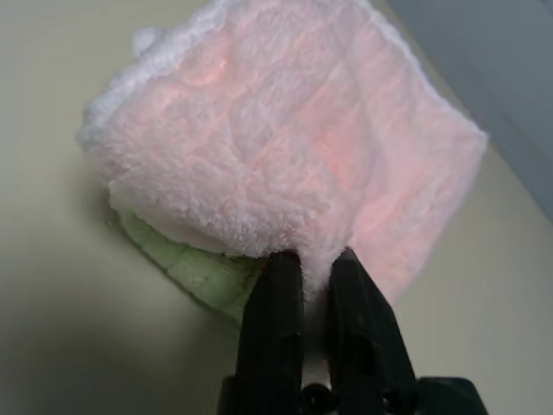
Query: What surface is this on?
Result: A plain, light beige surface.
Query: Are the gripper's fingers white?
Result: No, they're black.
Query: The green towel @ column 204, row 272 — depth?
Result: Approx. 12.2 cm.
Query: depth from camera for the spot at column 273, row 265
Result: Approx. 9.1 cm.
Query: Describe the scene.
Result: A black two-fingered gripper is at the edge of a fluffy pink cloth with a pale white border. A green cloth peeks out from beneath it. They lie on a plain beige surface, with a grey-blue area in the upper right corner.
